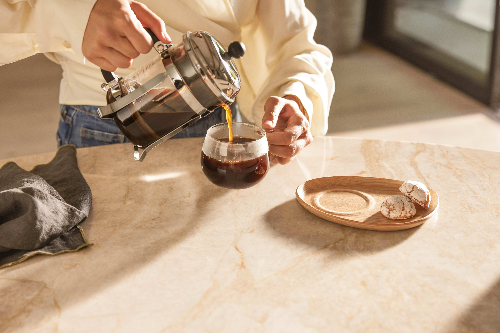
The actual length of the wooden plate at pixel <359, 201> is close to 21.5 centimeters.
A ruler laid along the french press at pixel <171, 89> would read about 20.6 centimeters.
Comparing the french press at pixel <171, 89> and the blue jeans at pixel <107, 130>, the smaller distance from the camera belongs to the french press.
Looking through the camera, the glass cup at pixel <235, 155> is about 86.9 centimeters away.
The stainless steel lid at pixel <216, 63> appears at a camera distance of 80.0 centimeters.
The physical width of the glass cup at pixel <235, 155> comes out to 10.0 centimeters.
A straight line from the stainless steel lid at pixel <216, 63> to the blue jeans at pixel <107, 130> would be 42.4 centimeters long.
